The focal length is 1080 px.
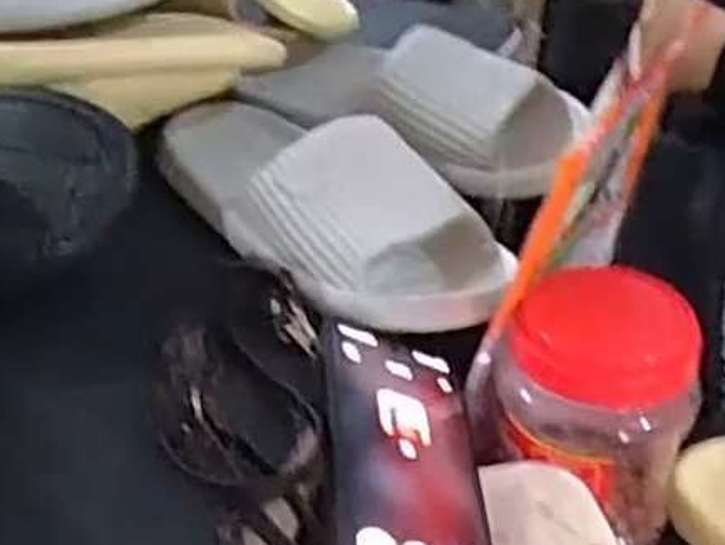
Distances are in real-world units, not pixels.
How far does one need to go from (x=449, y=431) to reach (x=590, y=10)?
319 millimetres

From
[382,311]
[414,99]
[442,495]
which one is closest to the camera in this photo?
[442,495]

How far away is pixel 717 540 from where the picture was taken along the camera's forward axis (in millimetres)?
534

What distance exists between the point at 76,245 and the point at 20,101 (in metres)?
0.076

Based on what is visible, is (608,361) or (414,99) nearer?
(608,361)

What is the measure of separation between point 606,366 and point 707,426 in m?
0.169

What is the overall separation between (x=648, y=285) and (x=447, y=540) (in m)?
0.158

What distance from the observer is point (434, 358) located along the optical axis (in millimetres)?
530

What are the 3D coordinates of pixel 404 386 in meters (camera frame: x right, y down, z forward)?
(0.020, 0.054, 0.505)

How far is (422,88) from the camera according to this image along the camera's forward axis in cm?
63.6

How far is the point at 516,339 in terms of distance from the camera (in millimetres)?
509

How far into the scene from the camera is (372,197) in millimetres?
541

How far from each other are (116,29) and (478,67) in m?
0.218

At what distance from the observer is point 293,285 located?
0.544 meters

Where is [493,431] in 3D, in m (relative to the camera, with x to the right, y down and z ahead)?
(0.066, 0.081, 0.543)

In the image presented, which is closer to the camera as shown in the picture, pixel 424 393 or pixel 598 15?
pixel 424 393

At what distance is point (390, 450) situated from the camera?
468 mm

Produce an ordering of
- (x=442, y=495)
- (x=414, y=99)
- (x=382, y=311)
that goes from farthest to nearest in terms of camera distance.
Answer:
(x=414, y=99) > (x=382, y=311) > (x=442, y=495)

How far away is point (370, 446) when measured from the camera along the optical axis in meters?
0.463

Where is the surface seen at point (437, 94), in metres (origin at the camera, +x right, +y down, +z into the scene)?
(0.044, -0.104, 0.635)

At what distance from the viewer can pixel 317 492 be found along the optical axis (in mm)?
446

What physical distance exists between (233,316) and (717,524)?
0.268 meters

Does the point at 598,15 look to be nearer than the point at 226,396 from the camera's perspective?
No
